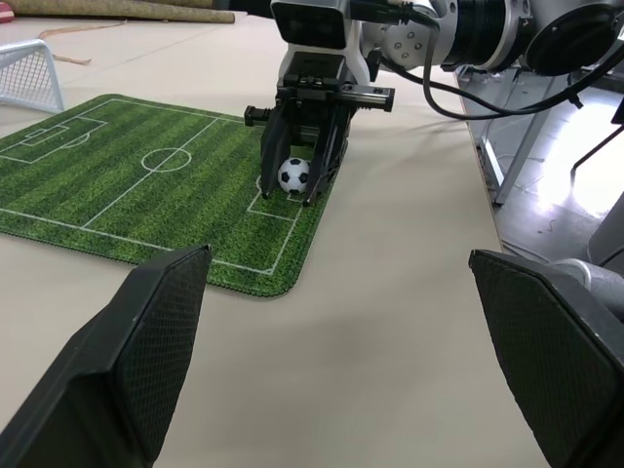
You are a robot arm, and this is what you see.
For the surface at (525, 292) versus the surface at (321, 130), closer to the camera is the surface at (525, 292).
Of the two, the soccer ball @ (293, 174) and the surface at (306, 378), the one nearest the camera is the surface at (306, 378).
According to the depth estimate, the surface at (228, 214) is 0.22 metres from the camera.
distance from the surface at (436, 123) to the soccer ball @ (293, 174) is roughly 0.20 metres
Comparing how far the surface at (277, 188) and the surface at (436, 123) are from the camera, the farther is the surface at (436, 123).
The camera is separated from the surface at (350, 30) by 0.23 metres.
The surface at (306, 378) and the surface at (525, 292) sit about 0.09 metres from each other.
